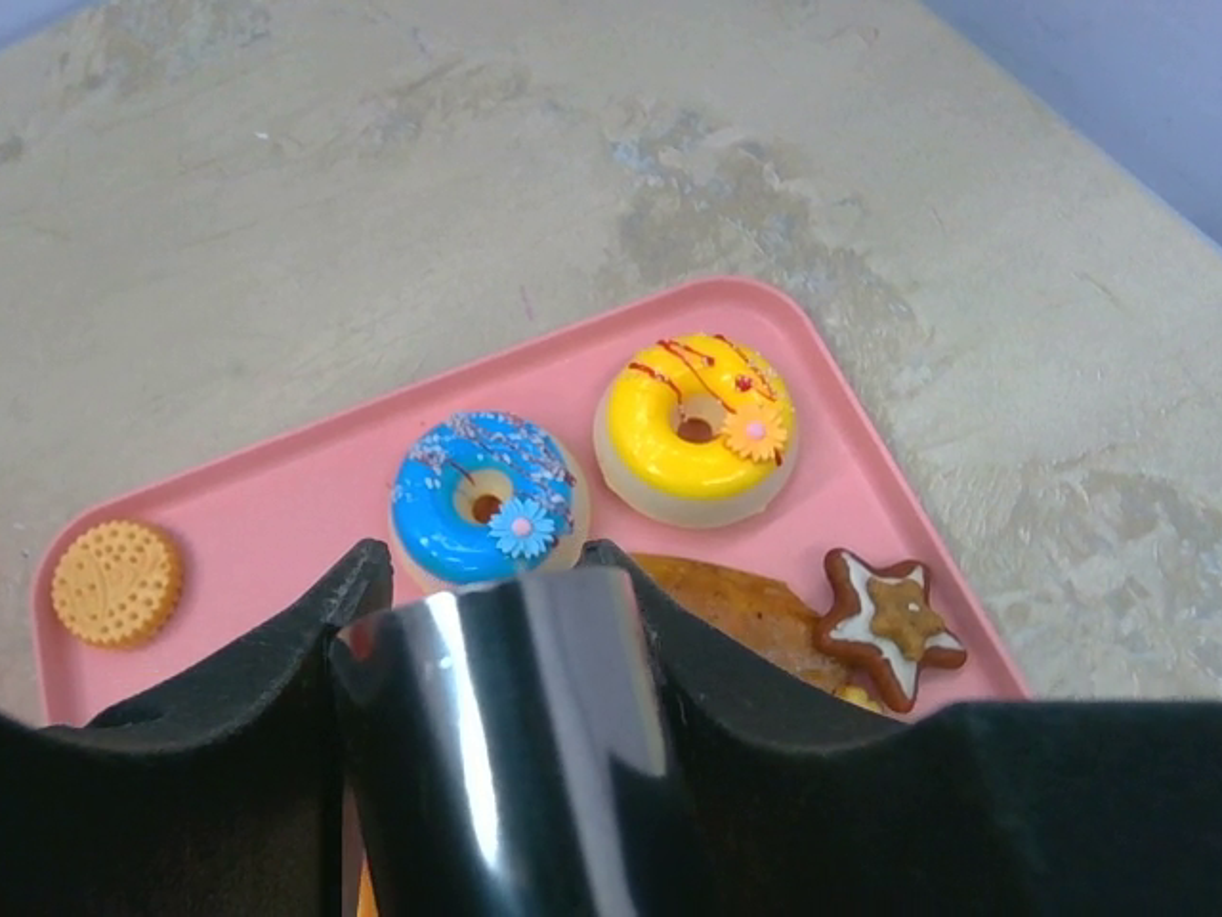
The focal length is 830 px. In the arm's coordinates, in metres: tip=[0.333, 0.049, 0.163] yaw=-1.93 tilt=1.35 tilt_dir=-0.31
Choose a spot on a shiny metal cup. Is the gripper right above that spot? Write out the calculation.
Shiny metal cup: at (510, 759)
Spot straight below the gripper: (571, 700)
Gap right in the image ≈ 0.015 m, ignoring height (the point only appears left of the landing spot because of the viewpoint)
Gap up in the image ≈ -0.041 m
Image right, in the arm's axes = (cos(yaw), sin(yaw)) = (cos(-1.93), sin(-1.93)) = (-0.352, -0.936)
Image up, in the arm's axes = (-sin(yaw), cos(yaw)) = (0.936, -0.352)
Move = gap right × image right + gap up × image up = 0.015 × (-0.352, -0.936) + (-0.041) × (0.936, -0.352) = (-0.044, 0.000) m
New position = tip + move = (0.333, 0.049) + (-0.044, 0.000) = (0.289, 0.049) m
Distance to move = √((-0.044)² + 0.000²) = 0.044 m
Lined up (within 0.02 m)? 0.044 ≥ 0.02, so no
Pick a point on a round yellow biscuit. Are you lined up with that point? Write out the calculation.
Round yellow biscuit: at (117, 574)
Spot straight below the gripper: (571, 700)
Gap right in the image ≈ -0.161 m
Gap up in the image ≈ 0.045 m
Image right, in the arm's axes = (cos(yaw), sin(yaw)) = (cos(-1.93), sin(-1.93)) = (-0.352, -0.936)
Image up, in the arm's axes = (-sin(yaw), cos(yaw)) = (0.936, -0.352)
Move = gap right × image right + gap up × image up = -0.161 × (-0.352, -0.936) + 0.045 × (0.936, -0.352) = (0.099, 0.135) m
New position = tip + move = (0.333, 0.049) + (0.099, 0.135) = (0.432, 0.184) m
Distance to move = √(0.099² + 0.135²) = 0.167 m
Lined up (within 0.02 m)? 0.167 ≥ 0.02, so no
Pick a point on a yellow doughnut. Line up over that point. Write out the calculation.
Yellow doughnut: at (695, 438)
Spot straight below the gripper: (571, 700)
Gap right in the image ≈ 0.049 m
Gap up in the image ≈ 0.081 m
Image right, in the arm's axes = (cos(yaw), sin(yaw)) = (cos(-1.93), sin(-1.93)) = (-0.352, -0.936)
Image up, in the arm's axes = (-sin(yaw), cos(yaw)) = (0.936, -0.352)
Move = gap right × image right + gap up × image up = 0.049 × (-0.352, -0.936) + 0.081 × (0.936, -0.352) = (0.059, -0.074) m
New position = tip + move = (0.333, 0.049) + (0.059, -0.074) = (0.392, -0.025) m
Distance to move = √(0.059² + (-0.074)²) = 0.095 m
Already lined up (within 0.02 m)? 0.095 ≥ 0.02, so no
